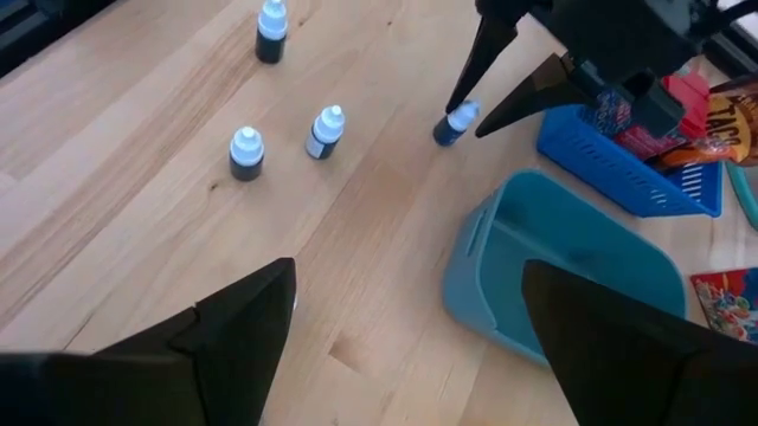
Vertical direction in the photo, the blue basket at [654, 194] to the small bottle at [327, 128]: up.
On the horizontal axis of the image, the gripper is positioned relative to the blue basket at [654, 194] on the left.
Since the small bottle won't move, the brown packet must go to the left in the image to meet it.
